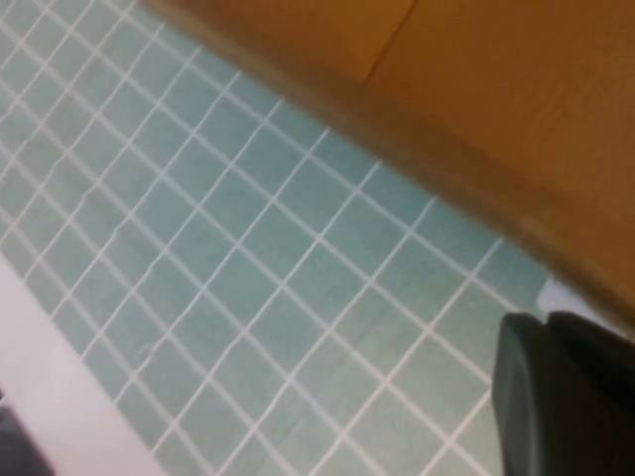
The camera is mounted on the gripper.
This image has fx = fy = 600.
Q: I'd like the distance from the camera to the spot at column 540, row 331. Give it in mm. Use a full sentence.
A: In this image, the depth of the spot at column 540, row 331 is roughly 99 millimeters.
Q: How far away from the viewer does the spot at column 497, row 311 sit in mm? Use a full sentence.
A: The distance from the camera to the spot at column 497, row 311 comes out to 352 millimeters.
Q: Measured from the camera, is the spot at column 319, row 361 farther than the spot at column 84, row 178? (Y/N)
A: N
